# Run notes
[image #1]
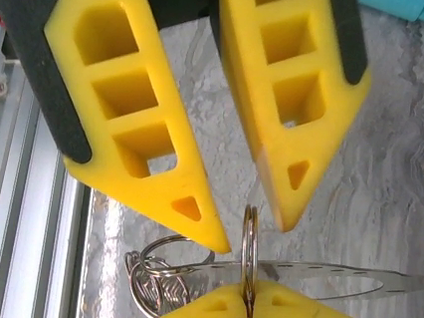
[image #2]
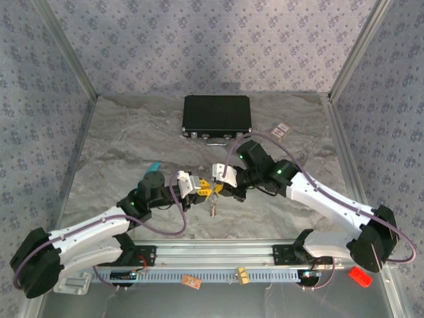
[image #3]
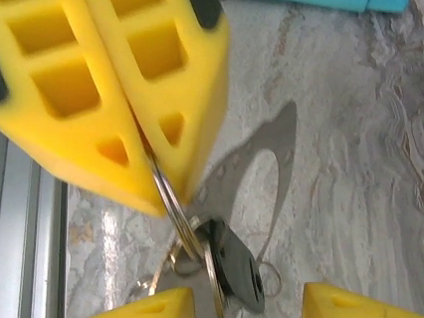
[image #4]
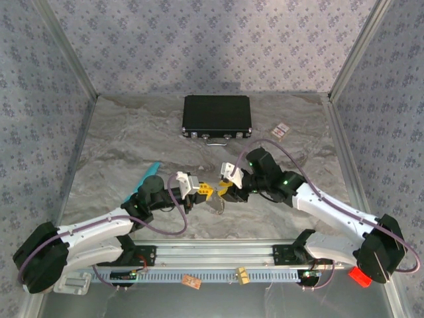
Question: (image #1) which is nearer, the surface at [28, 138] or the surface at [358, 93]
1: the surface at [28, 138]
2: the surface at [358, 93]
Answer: 2

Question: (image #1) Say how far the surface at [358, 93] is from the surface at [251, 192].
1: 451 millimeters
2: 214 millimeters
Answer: 2

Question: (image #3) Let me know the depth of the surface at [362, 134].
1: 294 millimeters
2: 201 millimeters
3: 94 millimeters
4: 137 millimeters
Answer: 1

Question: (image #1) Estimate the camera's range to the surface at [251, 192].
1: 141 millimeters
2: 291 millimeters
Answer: 2

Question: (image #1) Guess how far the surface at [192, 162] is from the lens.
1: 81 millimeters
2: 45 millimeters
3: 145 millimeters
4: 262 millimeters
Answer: 1

